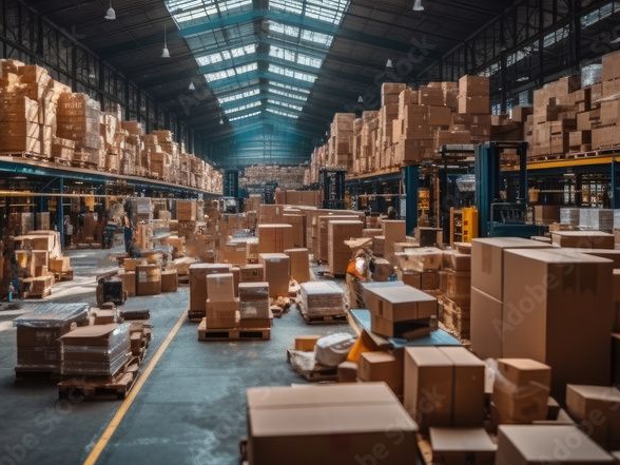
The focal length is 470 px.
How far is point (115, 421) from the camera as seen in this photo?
412 centimetres

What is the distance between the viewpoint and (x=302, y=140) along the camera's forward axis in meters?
50.7

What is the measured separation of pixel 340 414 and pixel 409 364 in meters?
1.24

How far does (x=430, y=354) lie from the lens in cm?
351

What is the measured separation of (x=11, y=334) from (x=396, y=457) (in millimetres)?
6342

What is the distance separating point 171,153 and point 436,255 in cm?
2004

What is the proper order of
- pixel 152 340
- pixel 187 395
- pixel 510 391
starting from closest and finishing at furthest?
pixel 510 391
pixel 187 395
pixel 152 340

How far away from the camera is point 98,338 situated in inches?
179

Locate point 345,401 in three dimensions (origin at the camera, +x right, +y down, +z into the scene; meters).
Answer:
(0.19, 0.90, 2.58)

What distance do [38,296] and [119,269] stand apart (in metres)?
1.68

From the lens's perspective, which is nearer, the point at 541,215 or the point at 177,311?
the point at 177,311

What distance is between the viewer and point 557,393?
356 cm

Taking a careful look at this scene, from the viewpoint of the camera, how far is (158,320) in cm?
747

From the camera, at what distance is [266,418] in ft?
7.81

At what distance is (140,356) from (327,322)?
280 centimetres

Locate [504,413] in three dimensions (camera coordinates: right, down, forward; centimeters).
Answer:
(130, 121, 327)

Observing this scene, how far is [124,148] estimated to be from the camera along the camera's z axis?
17.2m

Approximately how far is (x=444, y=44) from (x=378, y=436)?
2062cm

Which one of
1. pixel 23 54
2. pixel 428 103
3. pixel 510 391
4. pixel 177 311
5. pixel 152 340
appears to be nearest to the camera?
pixel 510 391

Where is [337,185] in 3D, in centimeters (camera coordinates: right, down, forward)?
(117, -204, 2015)

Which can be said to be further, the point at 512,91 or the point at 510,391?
the point at 512,91

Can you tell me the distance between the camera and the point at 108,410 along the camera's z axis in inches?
170

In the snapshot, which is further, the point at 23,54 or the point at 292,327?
the point at 23,54
